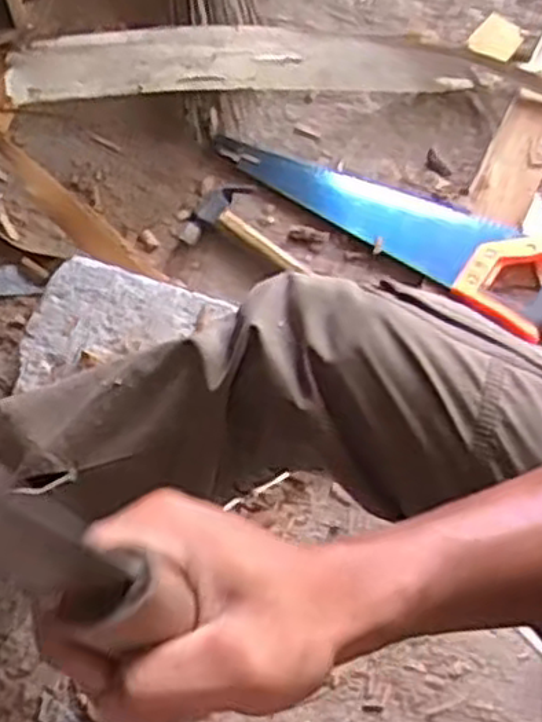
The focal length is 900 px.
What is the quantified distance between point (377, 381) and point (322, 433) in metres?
0.050

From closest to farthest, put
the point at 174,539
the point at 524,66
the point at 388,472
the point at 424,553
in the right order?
the point at 174,539 → the point at 424,553 → the point at 388,472 → the point at 524,66

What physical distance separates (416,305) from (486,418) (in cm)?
8.9

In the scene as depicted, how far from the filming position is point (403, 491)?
56.1cm

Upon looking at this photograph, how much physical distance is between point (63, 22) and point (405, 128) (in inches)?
16.30

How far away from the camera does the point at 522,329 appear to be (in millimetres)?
892

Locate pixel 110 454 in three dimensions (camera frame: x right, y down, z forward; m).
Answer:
(-0.113, 0.066, 0.636)

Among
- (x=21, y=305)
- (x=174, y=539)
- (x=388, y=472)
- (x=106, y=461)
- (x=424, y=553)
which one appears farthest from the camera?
(x=21, y=305)

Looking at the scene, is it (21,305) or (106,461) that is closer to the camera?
(106,461)

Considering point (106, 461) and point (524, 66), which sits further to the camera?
point (524, 66)

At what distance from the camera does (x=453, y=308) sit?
585 millimetres

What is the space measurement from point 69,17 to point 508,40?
1.692 feet

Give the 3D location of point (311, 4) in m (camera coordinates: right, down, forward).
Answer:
(0.049, -0.428, 1.062)

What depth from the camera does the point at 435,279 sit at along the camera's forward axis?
36.79 inches

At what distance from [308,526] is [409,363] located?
13.15 inches

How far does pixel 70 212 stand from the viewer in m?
0.887

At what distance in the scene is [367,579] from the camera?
1.107 ft

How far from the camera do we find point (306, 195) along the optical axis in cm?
97.4

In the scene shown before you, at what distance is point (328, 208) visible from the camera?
3.196 feet

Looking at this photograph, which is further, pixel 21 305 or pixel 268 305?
pixel 21 305

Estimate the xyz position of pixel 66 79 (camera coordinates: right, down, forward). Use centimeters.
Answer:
(-20.7, -28.6, 89.6)

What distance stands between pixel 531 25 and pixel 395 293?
63.8 centimetres

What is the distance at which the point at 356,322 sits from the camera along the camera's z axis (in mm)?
556
